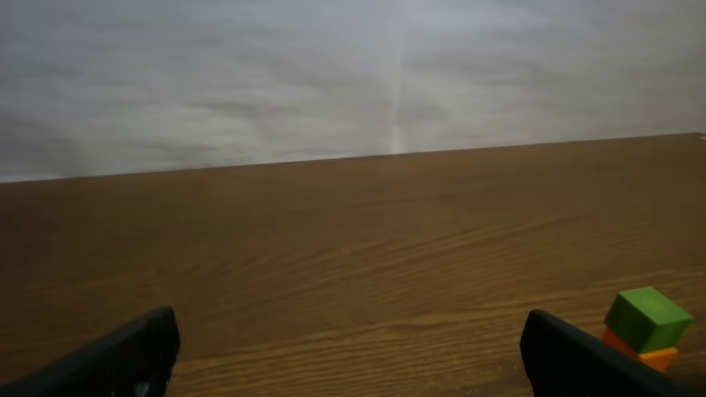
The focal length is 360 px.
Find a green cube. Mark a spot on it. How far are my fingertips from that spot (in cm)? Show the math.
Where the fingertips would meet: at (346, 331), depth: about 9.6 cm
Green cube: at (648, 320), depth: about 21.3 cm
Ahead = object depth - fingertip depth = 21.3 - 9.6 = 11.7 cm
Right of the fingertips: about 18.2 cm
Down from the fingertips: about 3.7 cm
Total distance = sqrt(ahead^2 + right^2 + down^2) = sqrt(11.7^2 + 18.2^2 + 3.7^2) = 22.0 cm
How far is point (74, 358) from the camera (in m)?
0.07
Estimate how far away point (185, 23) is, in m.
0.51
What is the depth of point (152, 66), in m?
0.53
